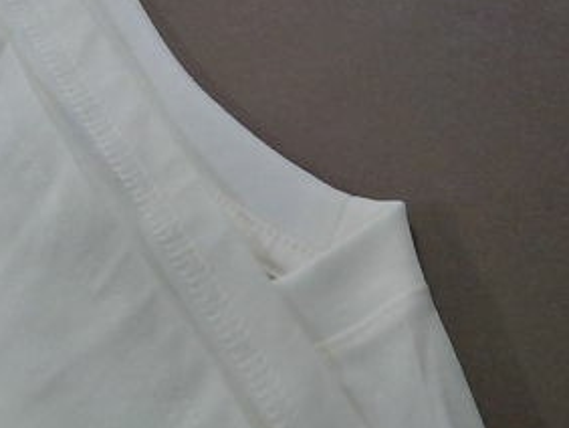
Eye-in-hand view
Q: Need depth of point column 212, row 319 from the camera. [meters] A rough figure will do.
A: It's 0.24 m away.
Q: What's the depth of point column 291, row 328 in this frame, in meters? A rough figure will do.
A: The depth is 0.23 m.
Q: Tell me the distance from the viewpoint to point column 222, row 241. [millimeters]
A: Looks like 248 mm.
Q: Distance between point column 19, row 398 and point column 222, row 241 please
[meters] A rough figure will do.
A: My estimate is 0.07 m.
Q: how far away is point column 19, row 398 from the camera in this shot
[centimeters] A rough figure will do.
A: Depth: 26 cm.
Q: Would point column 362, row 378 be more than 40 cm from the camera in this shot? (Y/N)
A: N
